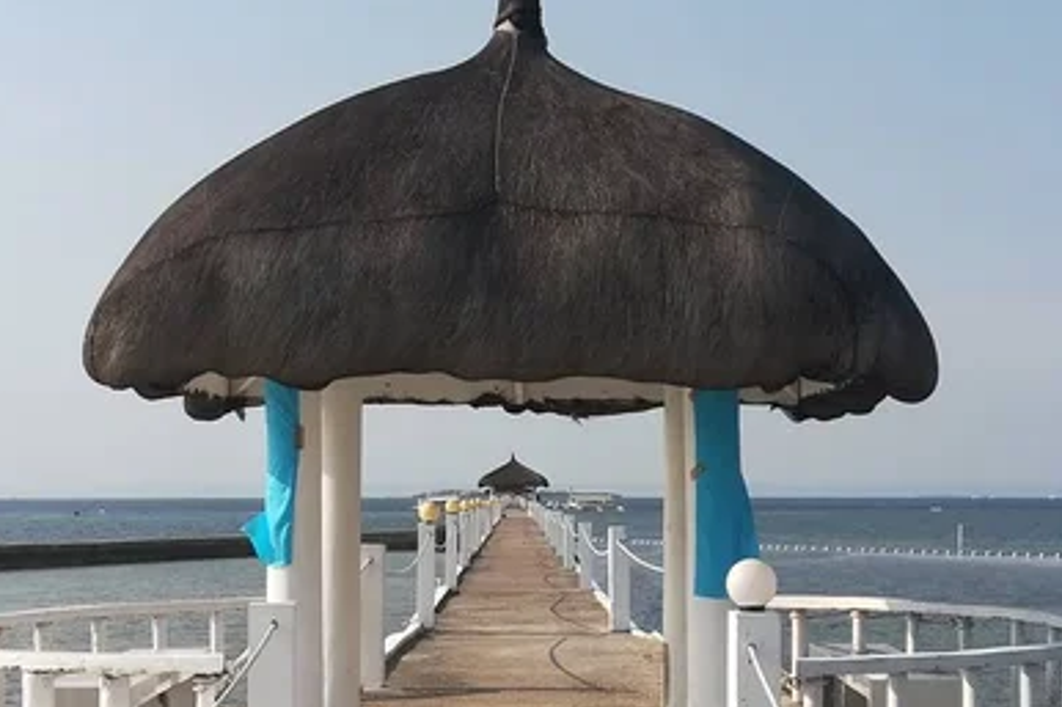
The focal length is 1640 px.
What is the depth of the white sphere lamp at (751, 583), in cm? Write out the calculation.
Opposite edges: (751, 557), (751, 610)
True span ≈ 23.5 cm
Span in pixels = 610 - 557 = 53 px
Depth = focal length · true span / span in pixels = 1640 · 23.5 / 53 = 727.2 cm
